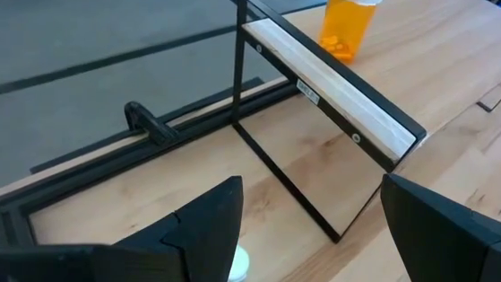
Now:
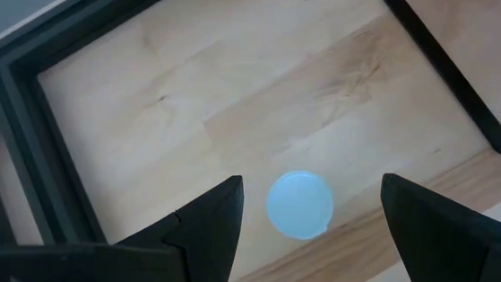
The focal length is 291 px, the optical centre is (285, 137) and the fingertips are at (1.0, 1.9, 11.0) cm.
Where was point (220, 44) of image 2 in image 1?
[177, 192]
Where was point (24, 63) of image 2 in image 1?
[29, 206]
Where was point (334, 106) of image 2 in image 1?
[246, 225]
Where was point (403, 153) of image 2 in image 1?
[287, 249]
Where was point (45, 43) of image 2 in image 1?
[50, 193]
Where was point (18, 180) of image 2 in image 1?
out of view
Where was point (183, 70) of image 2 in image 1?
[150, 208]
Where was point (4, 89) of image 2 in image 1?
[10, 223]
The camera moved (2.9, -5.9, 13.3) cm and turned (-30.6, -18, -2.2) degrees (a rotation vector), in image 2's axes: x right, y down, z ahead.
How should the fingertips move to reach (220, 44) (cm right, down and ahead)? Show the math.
In image 1: (177, 192)
Lens distortion: small
With the camera's turn undone = (177, 192) rotated by (30.6, 18, 2.2) degrees = (273, 29)
Shift in x = 273 - 220 = 53 px
Pixels from centre = 273 - 285 = -12 px
Depth = (focal length · move right - pixels from centre · move ahead) / shift = (291 · 2.9 - (-12) · 13.3) / 53 = (843.9 - (-159.6)) / 53 = 1003.5 / 53 = 18.9 cm
Right of the camera = (x - centre x) · depth / focal length = (220 - 285) · 18.9 / 291 = -4.2 cm
Down from the camera = (y - centre y) · depth / focal length = (44 - 137) · 18.9 / 291 = -6.0 cm
Offset = (right, down, depth) - fingertips = (-4.2, -6.0, 18.9) - (1.0, 1.9, 11.0) = (-5.2, -7.9, 7.9) cm
Between the fingers? no
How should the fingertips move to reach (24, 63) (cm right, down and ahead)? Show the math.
In image 1: (29, 206)
Lens distortion: small
With the camera's turn undone = (29, 206) rotated by (30.6, 18, 2.2) degrees = (157, 40)
Shift in x = 157 - 24 = 133 px
Pixels from centre = 157 - 285 = -128 px
Depth = (focal length · move right - pixels from centre · move ahead) / shift = (291 · 2.9 - (-128) · 13.3) / 133 = (843.9 - (-1702.4)) / 133 = 2546.3 / 133 = 19.1 cm
Right of the camera ≈ -17.3 cm
Down from the camera ≈ -4.9 cm
Offset = (right, down, depth) - fingertips = (-17.3, -4.9, 19.1) - (1.0, 1.9, 11.0) = (-18.3, -6.8, 8.1) cm
Between the fingers? no
